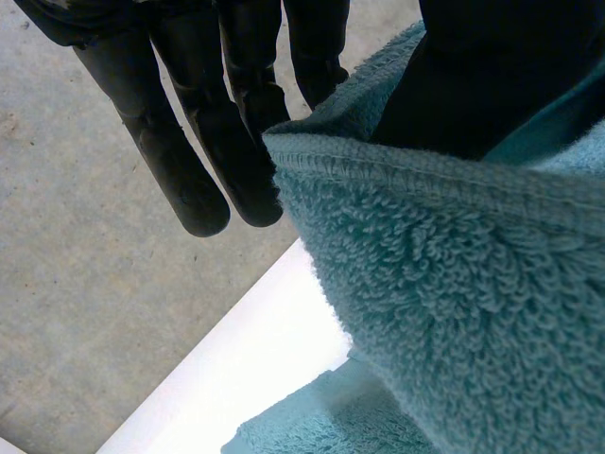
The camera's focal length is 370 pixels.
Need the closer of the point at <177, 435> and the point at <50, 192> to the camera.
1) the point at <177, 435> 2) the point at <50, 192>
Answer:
1)
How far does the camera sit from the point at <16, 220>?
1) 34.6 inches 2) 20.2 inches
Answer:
2)
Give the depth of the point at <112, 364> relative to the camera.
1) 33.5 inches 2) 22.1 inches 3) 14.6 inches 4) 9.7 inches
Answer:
2)
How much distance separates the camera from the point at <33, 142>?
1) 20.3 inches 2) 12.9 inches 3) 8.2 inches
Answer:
1)
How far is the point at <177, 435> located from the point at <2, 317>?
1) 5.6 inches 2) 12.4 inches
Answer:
2)
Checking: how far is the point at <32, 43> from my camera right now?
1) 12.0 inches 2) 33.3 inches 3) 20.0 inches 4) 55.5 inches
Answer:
3)
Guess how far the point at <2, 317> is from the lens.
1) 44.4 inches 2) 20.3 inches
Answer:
2)
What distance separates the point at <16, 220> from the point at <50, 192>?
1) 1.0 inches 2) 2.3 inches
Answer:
2)
